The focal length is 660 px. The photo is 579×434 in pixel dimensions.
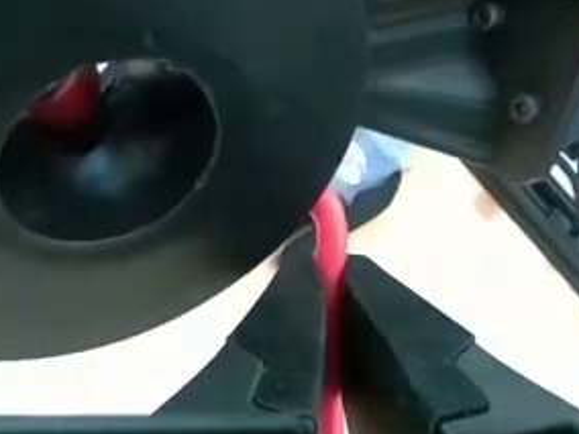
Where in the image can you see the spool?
(54,104)

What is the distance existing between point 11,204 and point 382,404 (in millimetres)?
52

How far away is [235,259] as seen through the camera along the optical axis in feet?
0.343

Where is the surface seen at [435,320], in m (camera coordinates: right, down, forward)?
(0.017, 0.012, 0.080)

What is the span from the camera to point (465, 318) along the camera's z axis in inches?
16.49

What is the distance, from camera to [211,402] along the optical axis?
0.061 metres

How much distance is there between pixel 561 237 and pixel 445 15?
1.436ft

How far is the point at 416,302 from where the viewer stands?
8.6 centimetres

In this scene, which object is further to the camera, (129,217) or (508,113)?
(508,113)

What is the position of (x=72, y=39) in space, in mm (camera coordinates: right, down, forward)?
(-24, -20, 71)

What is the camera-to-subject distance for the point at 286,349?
7.3cm

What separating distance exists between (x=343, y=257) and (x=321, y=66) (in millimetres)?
30

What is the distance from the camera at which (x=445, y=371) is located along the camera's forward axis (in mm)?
68

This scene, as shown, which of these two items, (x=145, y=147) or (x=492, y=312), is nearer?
(x=145, y=147)

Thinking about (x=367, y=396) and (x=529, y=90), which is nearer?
(x=367, y=396)

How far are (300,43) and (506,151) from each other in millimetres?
64

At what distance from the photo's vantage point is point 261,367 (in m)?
0.069

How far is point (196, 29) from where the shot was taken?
7.8 centimetres
